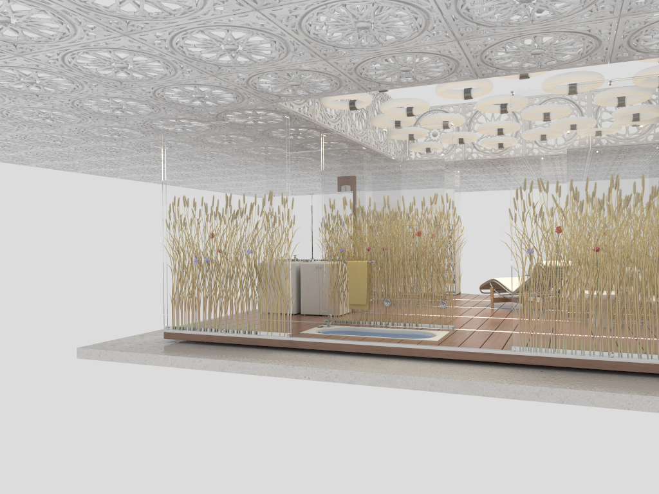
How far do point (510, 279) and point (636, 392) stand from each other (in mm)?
4717

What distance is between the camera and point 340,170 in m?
7.74

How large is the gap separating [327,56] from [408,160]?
252cm

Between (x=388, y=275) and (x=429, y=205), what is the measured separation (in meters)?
1.06

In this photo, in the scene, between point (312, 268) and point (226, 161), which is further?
point (312, 268)

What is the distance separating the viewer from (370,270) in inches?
299

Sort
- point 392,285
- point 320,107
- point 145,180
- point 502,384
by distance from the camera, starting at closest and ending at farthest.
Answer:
point 502,384 → point 392,285 → point 320,107 → point 145,180

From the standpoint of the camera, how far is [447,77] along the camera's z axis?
5862 mm

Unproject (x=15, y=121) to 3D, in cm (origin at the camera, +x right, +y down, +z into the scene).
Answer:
(-427, -170, 776)

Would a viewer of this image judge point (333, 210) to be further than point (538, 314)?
Yes

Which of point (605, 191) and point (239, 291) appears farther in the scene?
point (239, 291)

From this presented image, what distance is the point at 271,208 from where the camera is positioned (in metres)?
6.74

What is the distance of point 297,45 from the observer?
16.0 feet

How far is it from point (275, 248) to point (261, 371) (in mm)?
1473

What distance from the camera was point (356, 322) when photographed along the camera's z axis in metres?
7.67

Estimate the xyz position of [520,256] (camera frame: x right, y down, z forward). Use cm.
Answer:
(189, 9, 566)

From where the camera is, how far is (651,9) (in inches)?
165

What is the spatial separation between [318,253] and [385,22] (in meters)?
5.18

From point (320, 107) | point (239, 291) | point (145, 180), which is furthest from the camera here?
point (145, 180)

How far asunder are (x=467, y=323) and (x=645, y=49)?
3.93 metres

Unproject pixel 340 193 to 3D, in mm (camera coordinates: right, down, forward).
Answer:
(144, -721, 7746)

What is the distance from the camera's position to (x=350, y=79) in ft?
19.4

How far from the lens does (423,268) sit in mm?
7311
